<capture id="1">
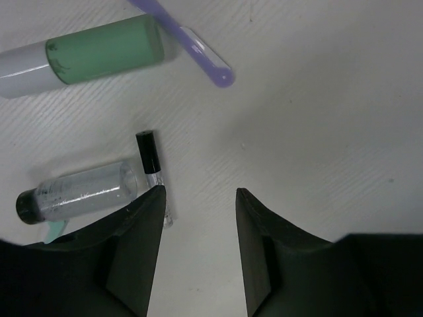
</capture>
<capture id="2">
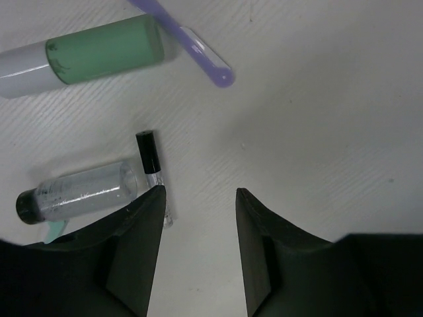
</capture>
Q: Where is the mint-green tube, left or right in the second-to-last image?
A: left
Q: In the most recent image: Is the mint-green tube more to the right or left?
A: left
